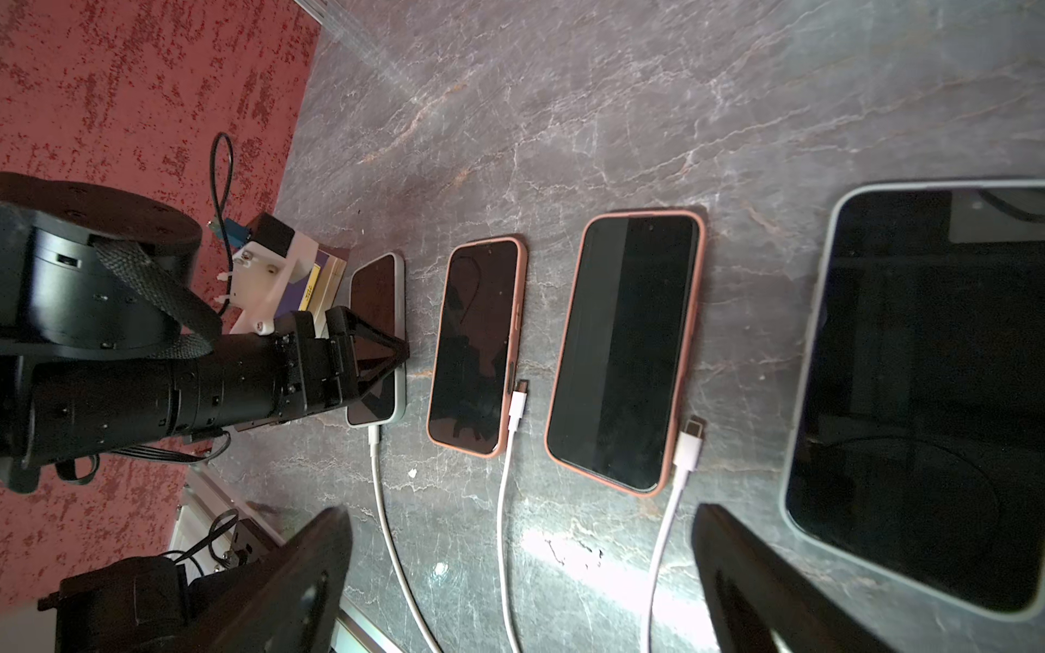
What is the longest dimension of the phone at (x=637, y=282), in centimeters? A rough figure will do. It's 15 cm long.
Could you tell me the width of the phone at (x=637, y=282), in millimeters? Something like 75 mm.
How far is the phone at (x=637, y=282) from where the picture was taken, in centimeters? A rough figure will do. Approximately 22 cm.
